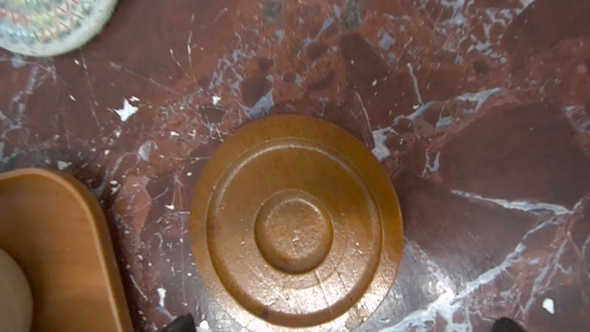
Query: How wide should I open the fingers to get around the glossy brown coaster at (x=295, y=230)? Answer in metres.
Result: My estimate is 0.109 m.
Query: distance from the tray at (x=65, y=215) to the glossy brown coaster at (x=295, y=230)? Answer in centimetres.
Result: 13.2 cm
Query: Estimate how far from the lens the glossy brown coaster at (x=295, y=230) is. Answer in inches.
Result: Somewhere near 6.2 in.
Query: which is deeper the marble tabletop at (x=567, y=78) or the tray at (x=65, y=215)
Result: That's the tray.
